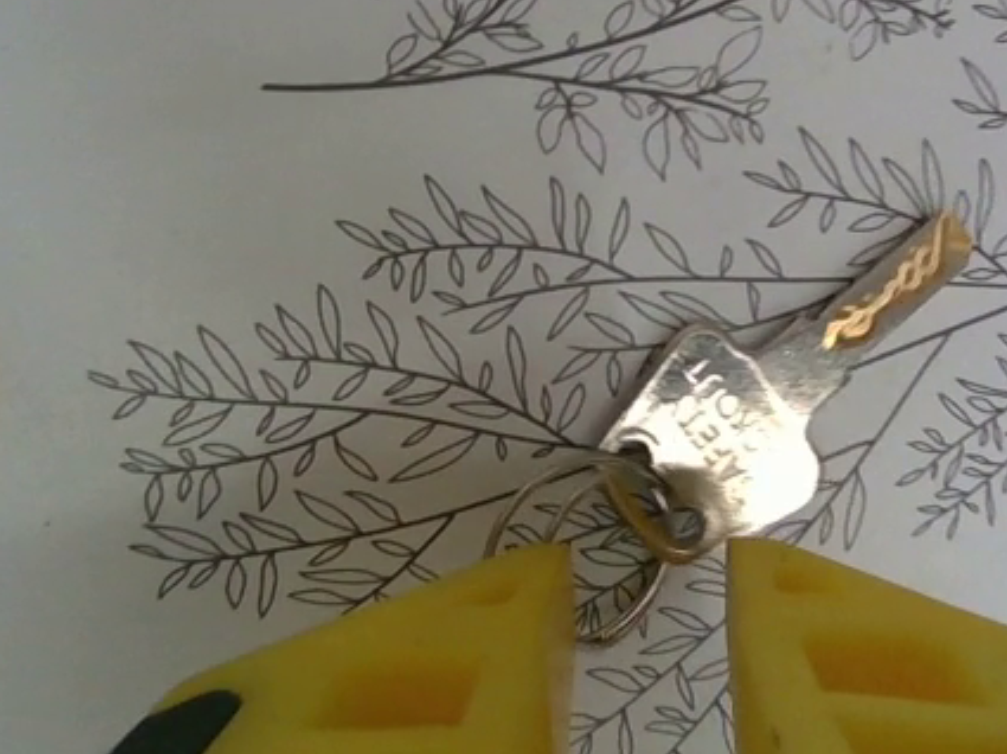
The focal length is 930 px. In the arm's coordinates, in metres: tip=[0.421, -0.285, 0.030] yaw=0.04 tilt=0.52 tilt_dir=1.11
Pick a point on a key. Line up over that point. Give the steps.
Key: at (726, 420)
Spot straight below the gripper: (619, 553)
Error right in the picture: about 0.013 m
Error up in the picture: about 0.015 m
Picture right, in the arm's axes = (cos(yaw), sin(yaw)) = (cos(0.04), sin(0.04)) = (0.999, 0.040)
Picture up, in the arm's axes = (-sin(yaw), cos(yaw)) = (-0.040, 0.999)
Move = error right * picture right + error up * picture up = 0.013 * (0.999, 0.040) + 0.015 * (-0.040, 0.999) = (0.012, 0.016) m
New position = tip + move = (0.421, -0.285) + (0.012, 0.016) = (0.433, -0.269) m
Distance to move = sqrt(0.012^2 + 0.016^2) = 0.02000 m
Lined up before moving (within 0.02 m)? 0.02000 >= 0.02, so no
